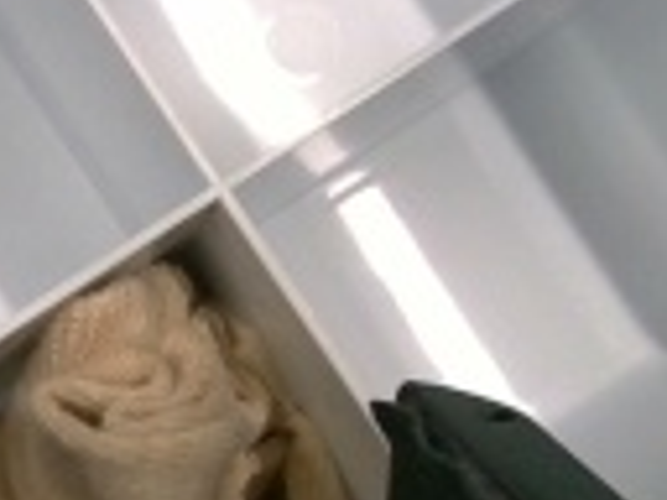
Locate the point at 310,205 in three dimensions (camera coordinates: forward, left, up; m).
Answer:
(0.181, 0.004, 0.007)

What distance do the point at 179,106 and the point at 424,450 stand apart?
10.4 centimetres

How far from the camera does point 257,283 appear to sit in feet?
0.415

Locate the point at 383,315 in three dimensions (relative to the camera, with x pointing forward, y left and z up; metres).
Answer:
(0.181, -0.007, -0.010)

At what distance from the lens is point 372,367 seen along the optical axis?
0.179m

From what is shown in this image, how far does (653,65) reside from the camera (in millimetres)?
182

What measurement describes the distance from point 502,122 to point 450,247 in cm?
2.1

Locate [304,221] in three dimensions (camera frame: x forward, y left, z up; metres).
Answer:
(0.180, 0.005, 0.004)

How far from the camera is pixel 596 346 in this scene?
7.40 inches

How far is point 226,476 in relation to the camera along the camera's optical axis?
12.9 cm

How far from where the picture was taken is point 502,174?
190mm

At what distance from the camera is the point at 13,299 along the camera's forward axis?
168mm

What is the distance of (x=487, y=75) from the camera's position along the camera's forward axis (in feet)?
0.623

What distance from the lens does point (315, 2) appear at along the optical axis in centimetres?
18.8

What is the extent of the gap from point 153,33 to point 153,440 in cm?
8.1
